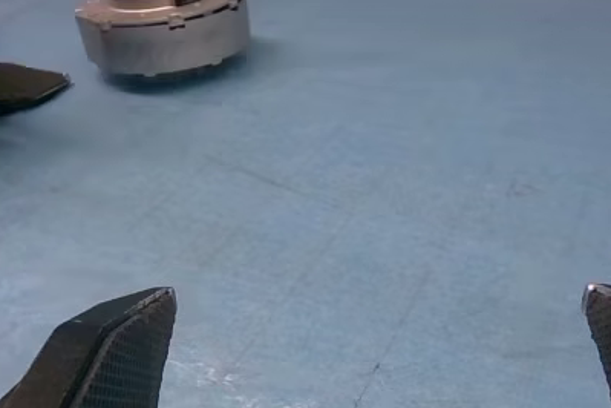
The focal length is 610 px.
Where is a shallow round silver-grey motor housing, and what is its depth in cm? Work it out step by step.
Pixel: (155, 25)
Edge pixels: (81, 35), (247, 13)
Size in pixels = sqrt((247 - 81)^2 + (35 - 13)^2) = 167 px
Real size ≈ 10.3 cm
Distance = focal length * real size / size in pixels = 610 * 10.3 / 167 = 37.6 cm
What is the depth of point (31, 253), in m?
0.262
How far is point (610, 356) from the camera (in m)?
0.095
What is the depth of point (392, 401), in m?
0.185
